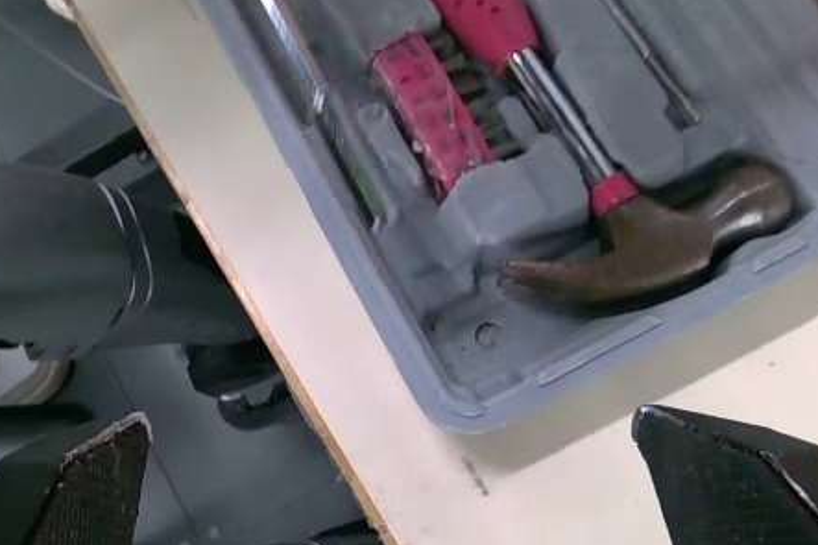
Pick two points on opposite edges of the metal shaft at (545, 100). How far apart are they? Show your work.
Actual span ~ 4.4 cm
Endpoints: (512, 55), (604, 178)
Span in pixels = sqrt((604 - 512)**2 + (178 - 55)**2) = 154 px
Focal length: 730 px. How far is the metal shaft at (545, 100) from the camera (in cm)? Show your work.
Distance from the camera = focal length * actual span / span in pixels = 730 * 4.4 / 154 = 20.9 cm
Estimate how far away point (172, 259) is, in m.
0.419
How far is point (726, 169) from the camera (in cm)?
19.1
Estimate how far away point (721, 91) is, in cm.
19.3
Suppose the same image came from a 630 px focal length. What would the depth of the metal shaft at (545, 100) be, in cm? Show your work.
Distance from the camera = focal length * actual span / span in pixels = 630 * 4.4 / 154 = 18.0 cm
